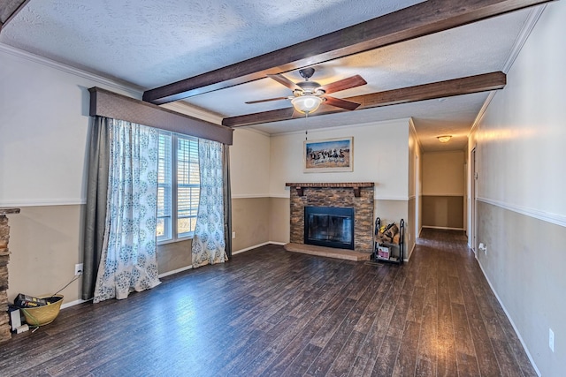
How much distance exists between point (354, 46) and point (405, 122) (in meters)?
3.22

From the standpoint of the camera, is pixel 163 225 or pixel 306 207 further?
pixel 306 207

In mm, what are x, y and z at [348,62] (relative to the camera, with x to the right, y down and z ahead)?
(661, -1287, 2766)

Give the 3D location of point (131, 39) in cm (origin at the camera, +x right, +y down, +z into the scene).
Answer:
(-132, -130, 237)

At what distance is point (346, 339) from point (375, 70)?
2.71 m

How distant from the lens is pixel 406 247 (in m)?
4.88

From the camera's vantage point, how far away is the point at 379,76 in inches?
122

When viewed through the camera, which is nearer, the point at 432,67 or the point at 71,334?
the point at 71,334

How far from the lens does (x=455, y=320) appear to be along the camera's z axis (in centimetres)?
271

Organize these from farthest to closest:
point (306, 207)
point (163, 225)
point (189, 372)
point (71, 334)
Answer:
point (306, 207) → point (163, 225) → point (71, 334) → point (189, 372)

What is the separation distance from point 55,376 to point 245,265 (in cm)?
286

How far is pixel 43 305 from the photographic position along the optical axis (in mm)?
2547

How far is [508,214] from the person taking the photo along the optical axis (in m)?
2.77

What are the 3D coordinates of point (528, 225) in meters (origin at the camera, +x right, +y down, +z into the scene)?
(1.99, 0.30, 2.21)

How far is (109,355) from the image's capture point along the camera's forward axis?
2.11 metres

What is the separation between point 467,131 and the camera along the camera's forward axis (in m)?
5.79

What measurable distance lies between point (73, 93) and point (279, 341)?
331 cm

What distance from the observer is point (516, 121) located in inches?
101

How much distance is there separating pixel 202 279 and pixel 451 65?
13.1 ft

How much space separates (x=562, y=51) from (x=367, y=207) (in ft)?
12.4

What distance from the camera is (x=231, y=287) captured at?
355 cm

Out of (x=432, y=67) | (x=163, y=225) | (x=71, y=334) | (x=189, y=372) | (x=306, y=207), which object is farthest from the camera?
(x=306, y=207)
